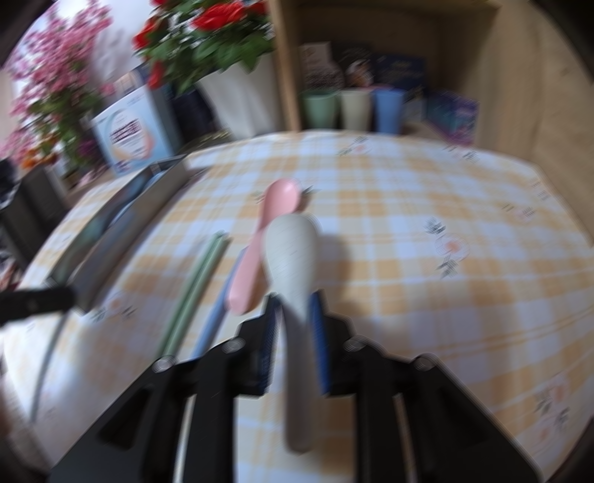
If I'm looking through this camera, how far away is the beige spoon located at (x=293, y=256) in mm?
Maybe 129 millimeters.
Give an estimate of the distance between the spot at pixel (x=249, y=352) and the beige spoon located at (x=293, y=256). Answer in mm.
Somewhere around 63 millimeters.
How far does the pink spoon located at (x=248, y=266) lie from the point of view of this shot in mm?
The camera is 164 millimeters from the pink spoon located at (x=248, y=266).
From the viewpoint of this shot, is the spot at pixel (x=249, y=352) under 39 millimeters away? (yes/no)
No.
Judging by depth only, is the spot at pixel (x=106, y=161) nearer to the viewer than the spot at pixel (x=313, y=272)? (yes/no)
No.
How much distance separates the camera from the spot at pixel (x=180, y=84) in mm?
Close to 315 millimeters.
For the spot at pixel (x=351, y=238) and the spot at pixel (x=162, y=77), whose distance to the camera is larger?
The spot at pixel (x=162, y=77) is more distant.
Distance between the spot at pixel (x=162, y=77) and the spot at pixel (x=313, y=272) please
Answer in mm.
About 463 millimeters, straight-line.
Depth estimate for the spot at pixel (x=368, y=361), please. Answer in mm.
Close to 68 millimeters.
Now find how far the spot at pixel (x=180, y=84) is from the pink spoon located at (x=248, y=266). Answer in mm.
398 millimeters
